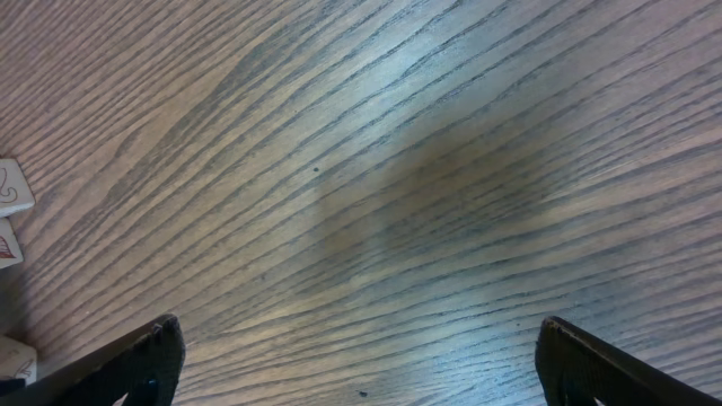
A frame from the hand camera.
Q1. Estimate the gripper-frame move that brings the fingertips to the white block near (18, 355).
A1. Left 23 centimeters / down 12 centimeters / forward 10 centimeters.

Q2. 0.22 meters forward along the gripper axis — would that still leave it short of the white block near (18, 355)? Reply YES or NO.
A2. NO.

